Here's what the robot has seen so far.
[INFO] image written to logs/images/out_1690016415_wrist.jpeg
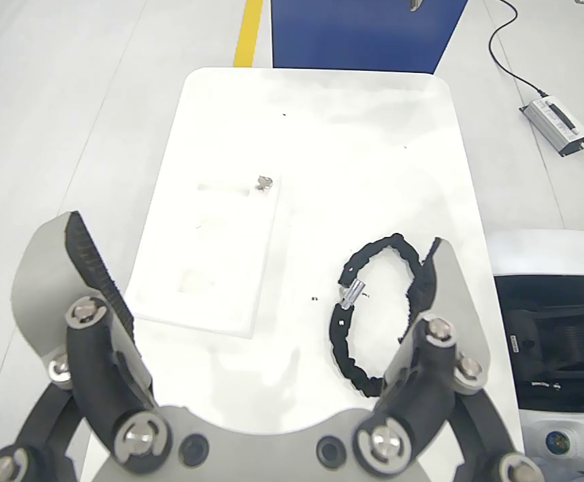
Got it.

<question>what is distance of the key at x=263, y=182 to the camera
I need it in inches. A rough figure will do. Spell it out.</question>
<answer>twenty-two inches</answer>
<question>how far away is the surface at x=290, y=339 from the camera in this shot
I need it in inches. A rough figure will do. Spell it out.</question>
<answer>twenty inches</answer>
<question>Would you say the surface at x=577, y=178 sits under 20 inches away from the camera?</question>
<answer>no</answer>
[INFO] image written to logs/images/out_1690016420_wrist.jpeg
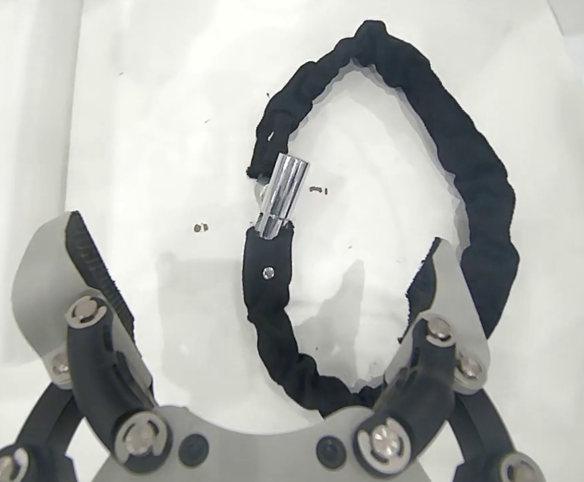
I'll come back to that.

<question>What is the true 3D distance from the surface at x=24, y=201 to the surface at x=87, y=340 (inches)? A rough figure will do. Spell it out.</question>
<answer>six inches</answer>
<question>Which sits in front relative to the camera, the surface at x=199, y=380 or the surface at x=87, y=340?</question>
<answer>the surface at x=87, y=340</answer>
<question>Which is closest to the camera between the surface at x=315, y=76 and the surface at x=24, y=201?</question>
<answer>the surface at x=24, y=201</answer>
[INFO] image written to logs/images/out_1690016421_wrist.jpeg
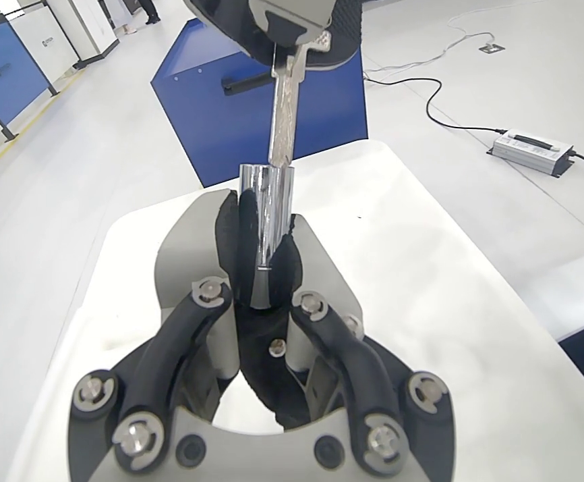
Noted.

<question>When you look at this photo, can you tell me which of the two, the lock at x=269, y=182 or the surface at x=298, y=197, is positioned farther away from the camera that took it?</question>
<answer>the surface at x=298, y=197</answer>
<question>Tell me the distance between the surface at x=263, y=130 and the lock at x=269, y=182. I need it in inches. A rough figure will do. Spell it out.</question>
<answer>twenty-four inches</answer>
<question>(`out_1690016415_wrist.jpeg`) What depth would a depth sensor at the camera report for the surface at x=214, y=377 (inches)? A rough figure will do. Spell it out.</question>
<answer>nineteen inches</answer>
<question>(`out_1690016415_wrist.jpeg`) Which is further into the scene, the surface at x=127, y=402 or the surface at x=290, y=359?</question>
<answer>the surface at x=290, y=359</answer>
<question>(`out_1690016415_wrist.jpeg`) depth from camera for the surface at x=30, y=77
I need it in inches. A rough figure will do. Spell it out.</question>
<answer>sixty inches</answer>
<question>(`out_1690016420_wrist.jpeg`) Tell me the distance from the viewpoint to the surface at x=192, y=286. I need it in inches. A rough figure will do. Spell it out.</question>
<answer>eight inches</answer>
